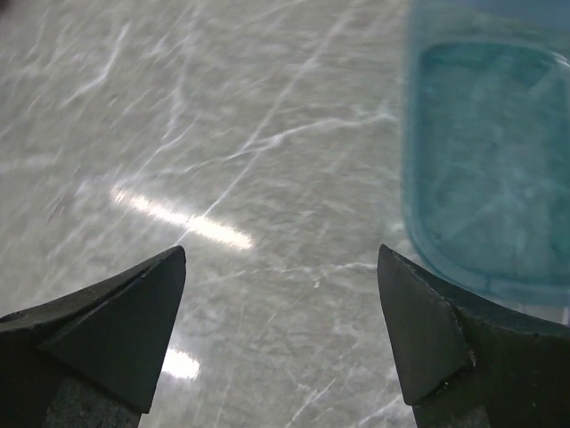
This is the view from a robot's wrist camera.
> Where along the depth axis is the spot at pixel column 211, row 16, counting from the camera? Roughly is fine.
0.50 metres.
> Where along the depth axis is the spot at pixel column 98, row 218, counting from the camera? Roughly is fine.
0.43 metres.
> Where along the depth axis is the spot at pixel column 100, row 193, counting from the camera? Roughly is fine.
0.44 metres.
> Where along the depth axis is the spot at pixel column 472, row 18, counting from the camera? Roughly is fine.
0.47 metres.
